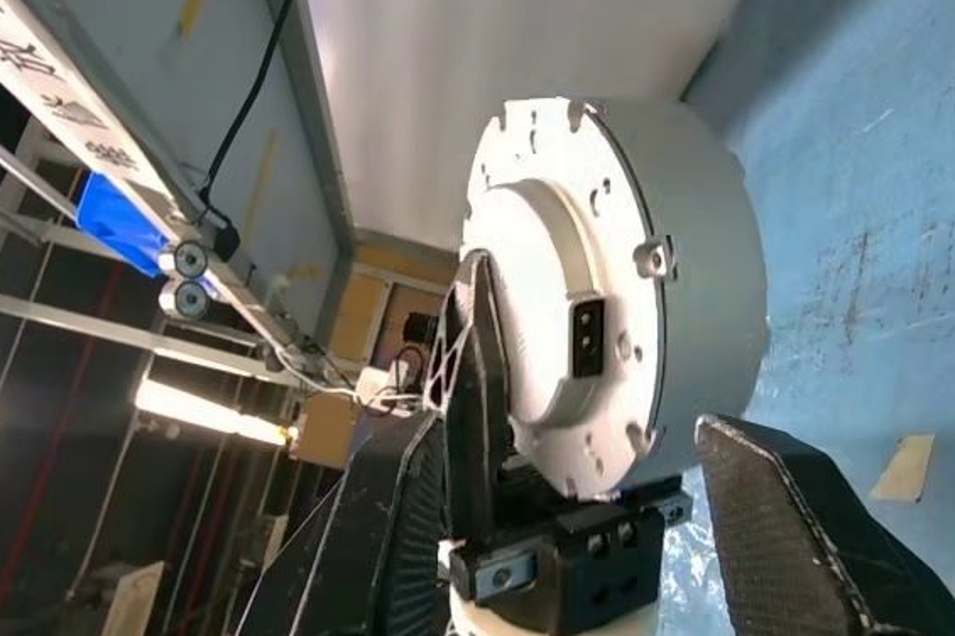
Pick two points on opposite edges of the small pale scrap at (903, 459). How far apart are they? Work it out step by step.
Physical size ≈ 2.5 cm
Edges: (895, 499), (909, 435)
Apparent size = √((909 − 895)² + (499 − 435)²) = 66 px
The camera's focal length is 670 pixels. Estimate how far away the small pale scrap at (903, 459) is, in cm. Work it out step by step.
Distance from the camera = focal length × physical size / apparent size = 670 × 2.5 / 66 = 25.4 cm
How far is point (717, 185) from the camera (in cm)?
11.5
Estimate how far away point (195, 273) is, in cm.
57.1
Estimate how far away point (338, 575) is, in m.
0.07
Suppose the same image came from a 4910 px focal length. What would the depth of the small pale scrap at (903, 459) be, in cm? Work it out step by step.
Distance from the camera = focal length × physical size / apparent size = 4910 × 2.5 / 66 = 186.0 cm
